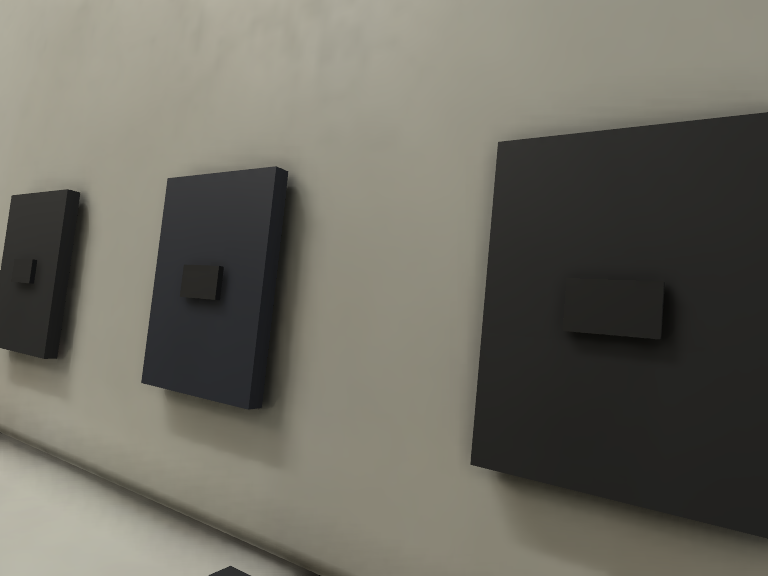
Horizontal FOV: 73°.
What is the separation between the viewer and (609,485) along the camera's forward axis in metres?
0.204

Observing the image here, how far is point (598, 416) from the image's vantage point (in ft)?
0.686

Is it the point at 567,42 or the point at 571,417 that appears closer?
the point at 571,417

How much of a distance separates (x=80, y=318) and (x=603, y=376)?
1.410ft

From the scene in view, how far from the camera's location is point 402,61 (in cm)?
29.9

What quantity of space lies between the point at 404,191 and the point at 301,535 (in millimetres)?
205

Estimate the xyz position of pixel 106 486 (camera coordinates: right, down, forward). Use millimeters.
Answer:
(-219, 157, 411)

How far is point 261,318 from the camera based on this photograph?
31.9 cm

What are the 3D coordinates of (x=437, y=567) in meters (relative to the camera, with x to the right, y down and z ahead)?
(0.026, 0.137, 0.254)

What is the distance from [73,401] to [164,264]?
6.81 inches

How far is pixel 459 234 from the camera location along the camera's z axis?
267mm

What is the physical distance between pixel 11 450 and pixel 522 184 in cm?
51.0

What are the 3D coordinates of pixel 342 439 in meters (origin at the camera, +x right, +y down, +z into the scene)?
(-0.023, 0.085, 0.292)

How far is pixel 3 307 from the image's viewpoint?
0.503m

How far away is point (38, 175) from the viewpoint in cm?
52.6

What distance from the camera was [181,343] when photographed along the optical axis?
35.3cm

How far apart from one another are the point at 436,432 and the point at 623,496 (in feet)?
0.297

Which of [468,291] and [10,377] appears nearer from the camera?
[468,291]

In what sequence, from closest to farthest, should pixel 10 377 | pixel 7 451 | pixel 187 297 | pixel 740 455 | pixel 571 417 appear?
pixel 740 455
pixel 571 417
pixel 187 297
pixel 7 451
pixel 10 377

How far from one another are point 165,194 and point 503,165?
257 mm

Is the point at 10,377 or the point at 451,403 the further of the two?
the point at 10,377

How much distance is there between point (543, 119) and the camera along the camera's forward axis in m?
0.250

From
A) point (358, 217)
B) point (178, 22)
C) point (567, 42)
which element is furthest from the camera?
point (178, 22)
